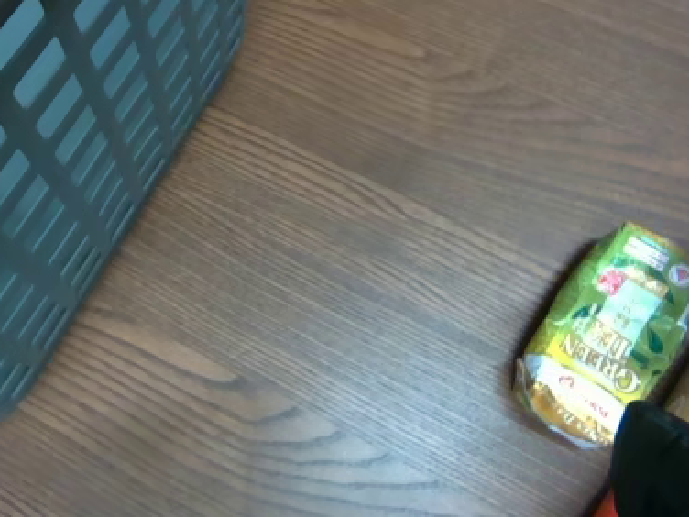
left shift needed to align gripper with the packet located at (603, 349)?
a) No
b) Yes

a) No

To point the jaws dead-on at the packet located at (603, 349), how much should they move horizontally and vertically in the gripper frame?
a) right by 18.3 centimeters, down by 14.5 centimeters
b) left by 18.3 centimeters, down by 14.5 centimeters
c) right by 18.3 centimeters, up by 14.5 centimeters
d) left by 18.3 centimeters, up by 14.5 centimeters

a) right by 18.3 centimeters, down by 14.5 centimeters

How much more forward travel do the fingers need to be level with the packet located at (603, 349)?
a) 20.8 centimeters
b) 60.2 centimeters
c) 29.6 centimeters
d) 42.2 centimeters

a) 20.8 centimeters

